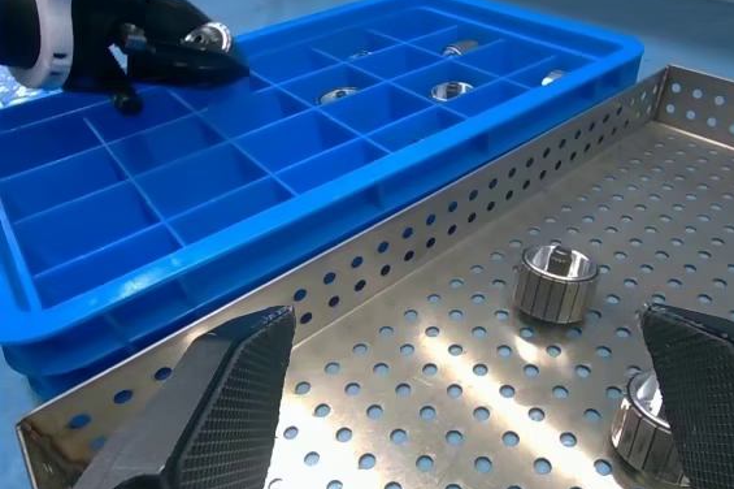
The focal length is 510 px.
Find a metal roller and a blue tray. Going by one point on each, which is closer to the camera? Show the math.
Metal roller: at (559, 277), depth ≈ 23.2 cm
Blue tray: at (238, 198), depth ≈ 27.8 cm
Depths: 23.2 < 27.8
Closer: metal roller
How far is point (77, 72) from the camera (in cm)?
28.9
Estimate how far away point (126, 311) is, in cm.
19.4
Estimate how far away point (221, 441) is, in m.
0.067
